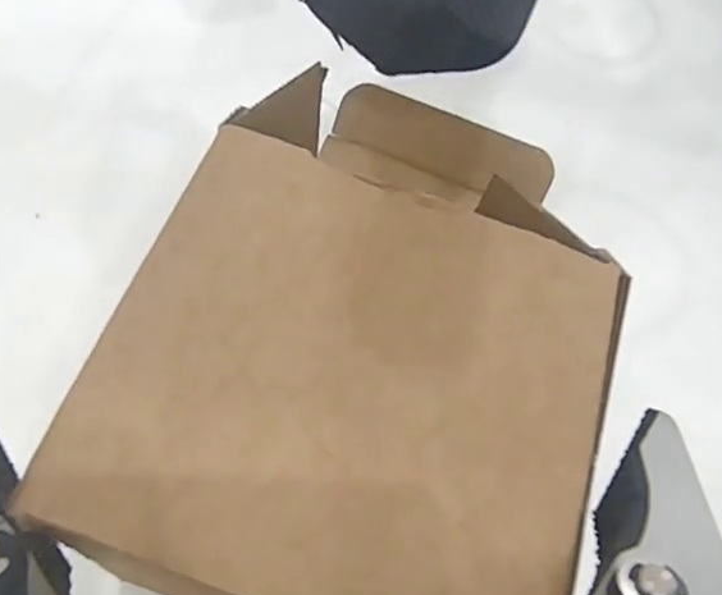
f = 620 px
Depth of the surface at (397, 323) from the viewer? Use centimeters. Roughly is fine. around 10 cm
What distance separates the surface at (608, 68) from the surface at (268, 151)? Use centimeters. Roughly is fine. around 22 cm
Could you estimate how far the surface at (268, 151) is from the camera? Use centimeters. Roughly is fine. around 12 cm
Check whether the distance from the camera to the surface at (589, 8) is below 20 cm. no
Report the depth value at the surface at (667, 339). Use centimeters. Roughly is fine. around 21 cm
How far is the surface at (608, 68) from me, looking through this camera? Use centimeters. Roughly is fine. around 28 cm
